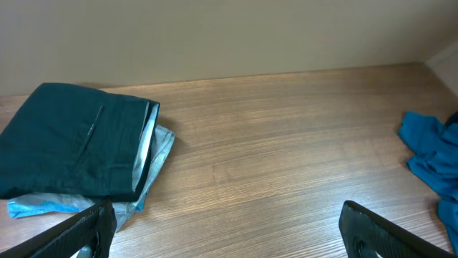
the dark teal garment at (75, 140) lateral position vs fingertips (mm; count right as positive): -290
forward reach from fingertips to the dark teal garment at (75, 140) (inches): 12.2
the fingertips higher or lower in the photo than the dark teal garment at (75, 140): lower
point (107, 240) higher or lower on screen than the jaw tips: lower
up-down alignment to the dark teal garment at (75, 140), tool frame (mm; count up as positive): -137
